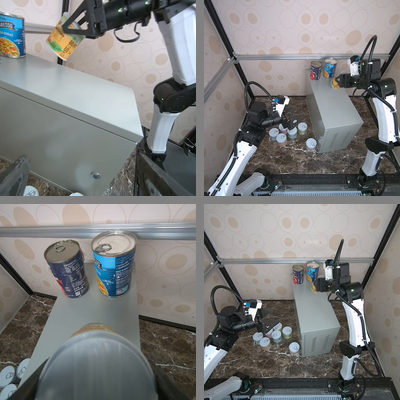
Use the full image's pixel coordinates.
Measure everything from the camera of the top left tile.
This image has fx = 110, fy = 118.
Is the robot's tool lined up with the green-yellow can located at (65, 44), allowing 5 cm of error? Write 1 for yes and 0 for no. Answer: 0
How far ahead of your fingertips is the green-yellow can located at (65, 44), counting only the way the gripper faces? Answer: 0.249 m
